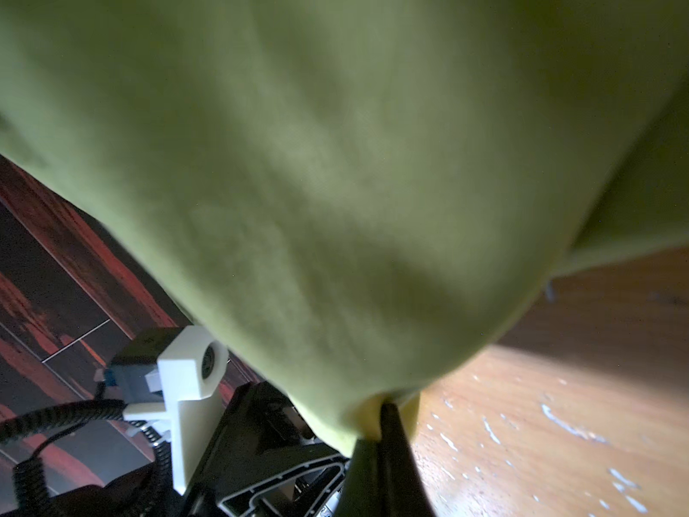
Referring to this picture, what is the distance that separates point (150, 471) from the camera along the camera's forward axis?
0.213 meters

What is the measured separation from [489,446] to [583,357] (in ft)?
0.263

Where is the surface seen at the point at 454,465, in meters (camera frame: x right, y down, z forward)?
(0.064, 0.111, 0.160)

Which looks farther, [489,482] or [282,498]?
[282,498]

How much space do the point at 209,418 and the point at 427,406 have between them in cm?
14.0

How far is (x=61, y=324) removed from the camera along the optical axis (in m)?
0.625

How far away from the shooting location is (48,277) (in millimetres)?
619

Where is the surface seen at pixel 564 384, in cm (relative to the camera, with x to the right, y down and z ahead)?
(5.7, 3.1, 6.9)

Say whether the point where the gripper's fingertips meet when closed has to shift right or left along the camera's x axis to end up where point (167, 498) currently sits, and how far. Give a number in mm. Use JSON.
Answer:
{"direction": "left", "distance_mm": 114}

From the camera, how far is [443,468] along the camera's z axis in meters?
0.180

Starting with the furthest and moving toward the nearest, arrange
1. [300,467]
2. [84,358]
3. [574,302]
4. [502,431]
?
[84,358]
[300,467]
[502,431]
[574,302]

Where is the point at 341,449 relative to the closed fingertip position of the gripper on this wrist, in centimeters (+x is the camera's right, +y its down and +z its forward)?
(-1.1, 0.5, -0.6)

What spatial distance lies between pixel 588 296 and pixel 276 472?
17.2cm

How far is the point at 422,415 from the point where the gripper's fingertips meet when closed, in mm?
75

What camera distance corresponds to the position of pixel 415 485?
0.187 feet

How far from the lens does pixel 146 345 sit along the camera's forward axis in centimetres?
17.0

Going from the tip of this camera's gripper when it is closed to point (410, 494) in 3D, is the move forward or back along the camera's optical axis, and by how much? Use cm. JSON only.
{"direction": "back", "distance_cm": 3.9}

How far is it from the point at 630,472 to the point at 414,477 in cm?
6.4

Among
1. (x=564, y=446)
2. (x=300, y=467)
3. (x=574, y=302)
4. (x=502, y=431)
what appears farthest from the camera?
(x=300, y=467)

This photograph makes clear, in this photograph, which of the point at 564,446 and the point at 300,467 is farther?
the point at 300,467

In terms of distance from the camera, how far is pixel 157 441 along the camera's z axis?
0.606 ft

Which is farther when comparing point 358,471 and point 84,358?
point 84,358

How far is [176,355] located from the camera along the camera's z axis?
166 mm

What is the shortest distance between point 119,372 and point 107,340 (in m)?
0.621

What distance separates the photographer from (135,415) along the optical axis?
177 mm

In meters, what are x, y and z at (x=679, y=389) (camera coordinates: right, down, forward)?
(0.065, 0.024, 0.048)
